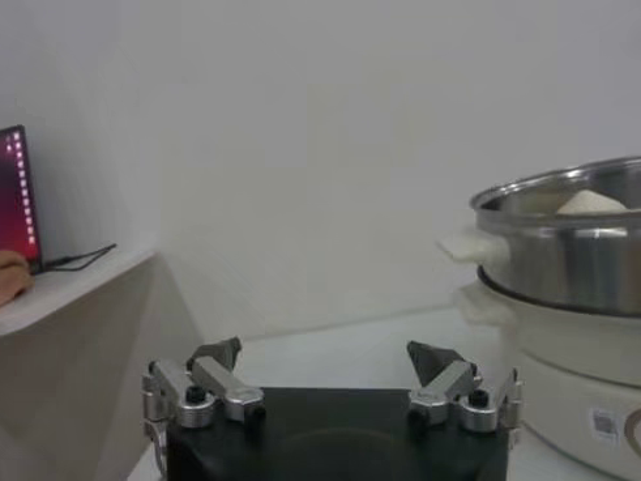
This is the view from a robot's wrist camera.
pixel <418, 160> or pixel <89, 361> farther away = pixel <89, 361>
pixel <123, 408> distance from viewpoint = 0.84 m
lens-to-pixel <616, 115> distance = 0.65 m
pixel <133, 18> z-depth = 0.68 m
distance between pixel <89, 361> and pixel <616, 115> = 1.01 m
